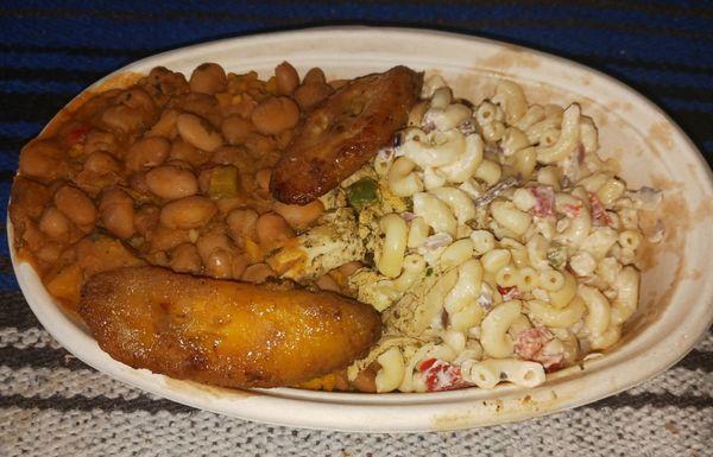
Query: the fried sweet plantain slice @ (225, 327) how wide
Report lengths in inches.
Result: 1.1
Query: Tell me how wide the stewed pinto bean @ (188, 213) is. Report lengths in inches.
Result: 0.4
Query: Going by actual dimensions, which is the bigger object here, the stewed pinto bean @ (188, 213) or the fried sweet plantain slice @ (225, 327)?
Result: fried sweet plantain slice
Query: Find the distance between the stewed pinto bean @ (188, 213) and the camera. Report lengths in inches.
Result: 12.4
